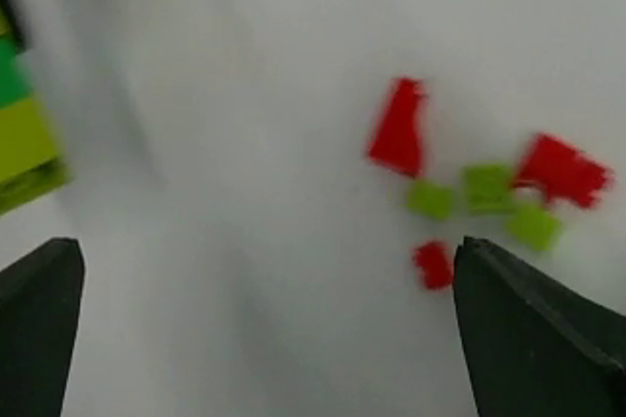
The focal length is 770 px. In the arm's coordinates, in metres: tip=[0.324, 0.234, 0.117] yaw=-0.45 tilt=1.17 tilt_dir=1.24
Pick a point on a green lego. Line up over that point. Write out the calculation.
Green lego: pixel (486, 181)
Where the gripper would land: (373, 316)
Offset right in the picture ≈ 0.044 m
Offset up in the picture ≈ 0.043 m
Picture right, in the arm's axes = (cos(yaw), sin(yaw)) = (cos(-0.45), sin(-0.45)) = (0.900, -0.435)
Picture up, in the arm's axes = (-sin(yaw), cos(yaw)) = (0.435, 0.900)
Move = offset right × picture right + offset up × picture up = 0.044 × (0.900, -0.435) + 0.043 × (0.435, 0.900) = (0.058, 0.020) m
Target = tip + move = (0.324, 0.234) + (0.058, 0.020) = (0.382, 0.254) m
Length of the move = √(0.058² + 0.020²) = 0.061 m
Lined up to begin with (within 0.02 m)? 0.061 ≥ 0.02, so no
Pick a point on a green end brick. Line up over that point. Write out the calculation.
Green end brick: pixel (533, 224)
Where the gripper would land: (373, 316)
Offset right in the picture ≈ 0.057 m
Offset up in the picture ≈ 0.027 m
Picture right, in the arm's axes = (cos(yaw), sin(yaw)) = (cos(-0.45), sin(-0.45)) = (0.900, -0.435)
Picture up, in the arm's axes = (-sin(yaw), cos(yaw)) = (0.435, 0.900)
Move = offset right × picture right + offset up × picture up = 0.057 × (0.900, -0.435) + 0.027 × (0.435, 0.900) = (0.063, 0.000) m
Target = tip + move = (0.324, 0.234) + (0.063, 0.000) = (0.387, 0.234) m
Length of the move = √(0.063² + 0.000²) = 0.063 m
Lined up to begin with (within 0.02 m)? 0.063 ≥ 0.02, so no
